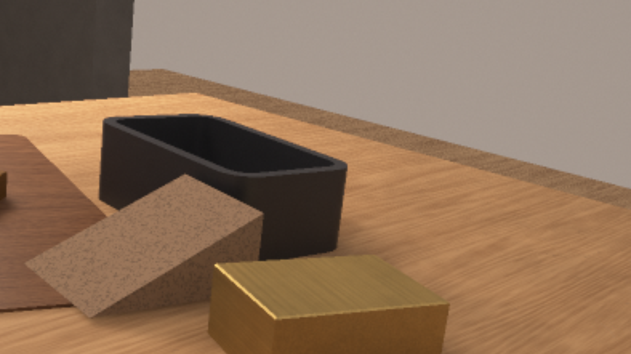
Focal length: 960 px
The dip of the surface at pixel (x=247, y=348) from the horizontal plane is 90°.
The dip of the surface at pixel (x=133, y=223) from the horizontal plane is 25°.
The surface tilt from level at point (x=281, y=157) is 90°.
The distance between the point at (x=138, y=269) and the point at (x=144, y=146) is 13 cm.
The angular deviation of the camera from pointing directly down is 76°.
